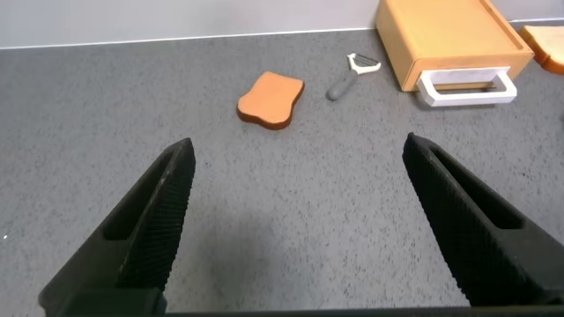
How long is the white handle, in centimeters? My estimate is 15.3 cm.
